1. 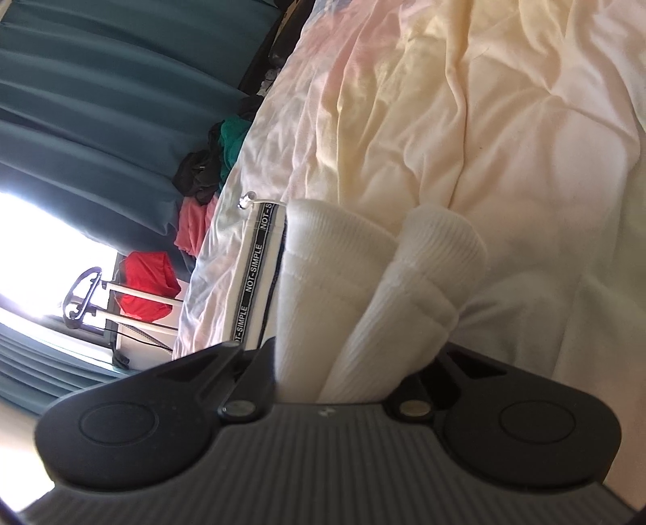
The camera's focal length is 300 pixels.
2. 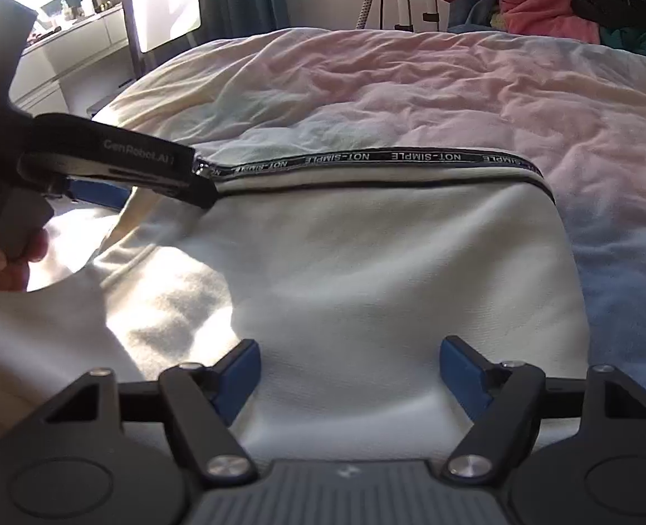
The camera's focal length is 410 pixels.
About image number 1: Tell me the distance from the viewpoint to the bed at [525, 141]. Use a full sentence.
The bed at [525, 141] has a depth from the camera of 12.9 centimetres.

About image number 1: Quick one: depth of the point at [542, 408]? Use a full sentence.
The depth of the point at [542, 408] is 4.7 centimetres.

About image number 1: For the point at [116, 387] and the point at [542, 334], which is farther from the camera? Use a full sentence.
Ranking the point at [116, 387] and the point at [542, 334] by depth, the farther comes out as the point at [542, 334].

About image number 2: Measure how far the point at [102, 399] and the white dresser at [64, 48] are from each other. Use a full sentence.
The white dresser at [64, 48] lies at a distance from the point at [102, 399] of about 142.3 centimetres.

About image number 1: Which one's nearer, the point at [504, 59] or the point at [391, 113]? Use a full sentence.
Of the point at [504, 59] and the point at [391, 113], the lower depth value goes to the point at [504, 59].

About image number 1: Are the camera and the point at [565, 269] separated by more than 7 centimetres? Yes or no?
yes

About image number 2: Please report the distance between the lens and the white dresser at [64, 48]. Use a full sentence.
The estimated depth of the white dresser at [64, 48] from the camera is 101.4 centimetres.

